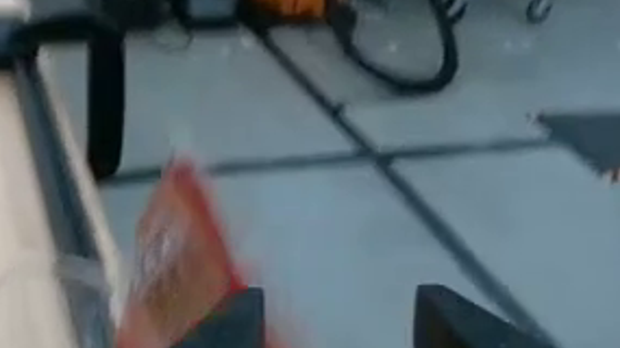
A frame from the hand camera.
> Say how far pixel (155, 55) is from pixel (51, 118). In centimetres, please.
~219.2 cm
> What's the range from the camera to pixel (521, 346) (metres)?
~0.083 m
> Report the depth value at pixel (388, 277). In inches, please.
~68.3 in
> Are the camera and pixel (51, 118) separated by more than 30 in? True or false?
False
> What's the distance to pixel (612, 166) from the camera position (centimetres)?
~242.2 cm
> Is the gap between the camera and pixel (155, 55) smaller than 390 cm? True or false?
True
